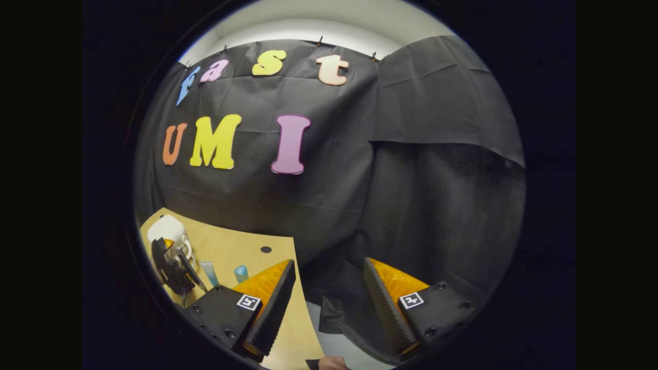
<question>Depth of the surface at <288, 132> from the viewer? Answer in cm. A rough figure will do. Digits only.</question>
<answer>75</answer>
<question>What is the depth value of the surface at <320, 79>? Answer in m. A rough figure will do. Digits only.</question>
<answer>0.76</answer>
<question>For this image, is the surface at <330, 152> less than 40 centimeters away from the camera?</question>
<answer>Nope.</answer>
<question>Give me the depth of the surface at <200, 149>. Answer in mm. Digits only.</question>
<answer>633</answer>
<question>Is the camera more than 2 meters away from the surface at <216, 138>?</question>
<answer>Nope.</answer>
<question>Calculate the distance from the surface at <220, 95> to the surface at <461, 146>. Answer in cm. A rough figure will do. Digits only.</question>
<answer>128</answer>
